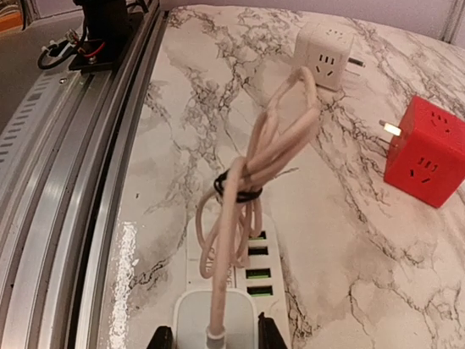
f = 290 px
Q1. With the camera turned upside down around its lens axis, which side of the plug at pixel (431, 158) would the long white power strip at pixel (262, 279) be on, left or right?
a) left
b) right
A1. b) right

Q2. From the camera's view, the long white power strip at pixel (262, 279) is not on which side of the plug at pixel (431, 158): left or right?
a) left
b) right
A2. b) right

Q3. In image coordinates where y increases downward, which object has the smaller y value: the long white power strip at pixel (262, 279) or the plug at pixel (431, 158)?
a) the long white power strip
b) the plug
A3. b) the plug

